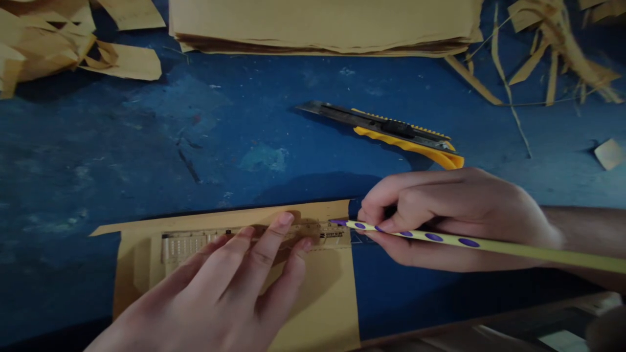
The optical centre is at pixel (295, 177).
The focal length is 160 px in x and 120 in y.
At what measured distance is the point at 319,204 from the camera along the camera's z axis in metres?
0.146

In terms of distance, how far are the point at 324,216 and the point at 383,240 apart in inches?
1.99

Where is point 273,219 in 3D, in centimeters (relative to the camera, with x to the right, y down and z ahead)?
(-2.0, 5.0, 14.0)

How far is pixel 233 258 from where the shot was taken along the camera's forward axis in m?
0.090

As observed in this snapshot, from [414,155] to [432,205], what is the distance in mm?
104

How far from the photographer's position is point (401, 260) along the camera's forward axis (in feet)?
0.339

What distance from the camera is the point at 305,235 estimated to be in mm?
143

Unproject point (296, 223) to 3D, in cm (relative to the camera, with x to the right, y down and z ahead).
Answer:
(0.1, 5.5, 14.3)

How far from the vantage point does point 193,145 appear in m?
0.138

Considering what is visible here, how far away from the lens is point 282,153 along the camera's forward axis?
146 millimetres

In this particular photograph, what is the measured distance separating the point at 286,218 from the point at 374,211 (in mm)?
71

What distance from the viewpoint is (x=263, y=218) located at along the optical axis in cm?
13.9

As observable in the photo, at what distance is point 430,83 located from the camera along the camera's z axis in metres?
0.165

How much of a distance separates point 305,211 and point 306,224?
0.62 inches

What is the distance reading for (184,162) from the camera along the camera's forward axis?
0.137m

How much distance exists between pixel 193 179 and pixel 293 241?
115 millimetres

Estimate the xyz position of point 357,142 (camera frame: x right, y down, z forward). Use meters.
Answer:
(0.062, -0.046, 0.153)
